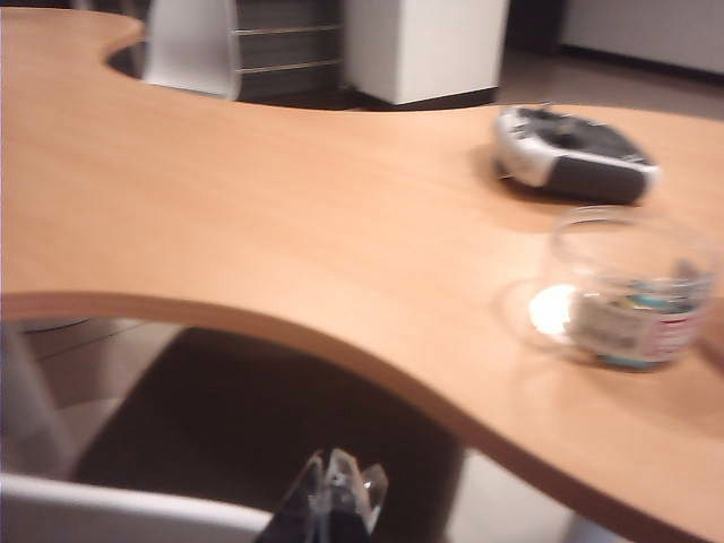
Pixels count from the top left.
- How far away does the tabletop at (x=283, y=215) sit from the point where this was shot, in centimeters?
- It's about 48.5 cm away.
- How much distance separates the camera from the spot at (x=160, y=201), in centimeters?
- It's roughly 50.0 cm from the lens.
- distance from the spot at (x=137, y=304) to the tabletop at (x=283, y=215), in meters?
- It comes to 0.159 m.
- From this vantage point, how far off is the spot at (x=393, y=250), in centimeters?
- About 43.6 cm from the camera.
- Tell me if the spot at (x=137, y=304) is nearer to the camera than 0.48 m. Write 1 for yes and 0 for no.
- 1
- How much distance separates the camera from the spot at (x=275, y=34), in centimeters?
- 331.9 cm.
